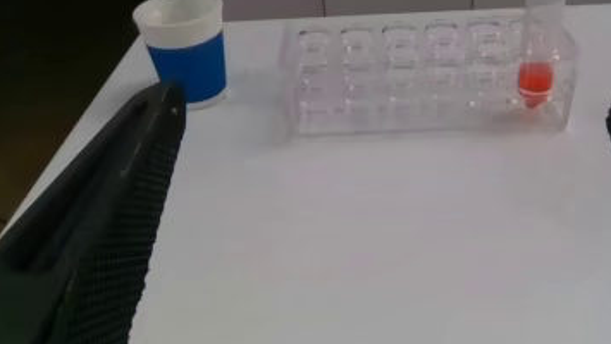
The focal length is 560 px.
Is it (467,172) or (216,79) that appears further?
(216,79)

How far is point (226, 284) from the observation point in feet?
1.197

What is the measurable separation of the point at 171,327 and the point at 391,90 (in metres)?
0.239

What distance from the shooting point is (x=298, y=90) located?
44.5cm

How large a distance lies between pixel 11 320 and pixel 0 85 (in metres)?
2.479

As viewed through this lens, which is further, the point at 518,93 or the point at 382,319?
the point at 518,93

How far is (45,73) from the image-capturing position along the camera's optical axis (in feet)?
7.465

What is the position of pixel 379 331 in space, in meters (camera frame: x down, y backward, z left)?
(0.091, -0.327, -0.043)

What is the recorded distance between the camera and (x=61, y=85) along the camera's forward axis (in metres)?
2.189

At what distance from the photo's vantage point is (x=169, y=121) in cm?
11.2

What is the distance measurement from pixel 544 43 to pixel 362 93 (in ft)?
0.493

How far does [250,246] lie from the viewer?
0.387m

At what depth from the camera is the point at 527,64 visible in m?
0.423

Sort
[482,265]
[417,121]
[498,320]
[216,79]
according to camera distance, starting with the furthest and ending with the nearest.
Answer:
[216,79] → [417,121] → [482,265] → [498,320]

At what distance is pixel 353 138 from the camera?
0.469 meters

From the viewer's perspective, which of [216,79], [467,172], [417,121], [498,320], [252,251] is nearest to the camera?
[498,320]

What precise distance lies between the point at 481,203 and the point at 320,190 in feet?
0.386

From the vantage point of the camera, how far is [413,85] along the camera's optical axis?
17.38 inches

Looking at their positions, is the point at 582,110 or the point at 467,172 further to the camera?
the point at 582,110

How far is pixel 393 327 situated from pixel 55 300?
277 millimetres

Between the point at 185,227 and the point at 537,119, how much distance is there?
297 millimetres

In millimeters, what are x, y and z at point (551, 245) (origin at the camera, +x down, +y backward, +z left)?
(48, -359, -162)

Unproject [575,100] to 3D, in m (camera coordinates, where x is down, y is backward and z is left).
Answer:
(-0.064, -0.479, -0.243)
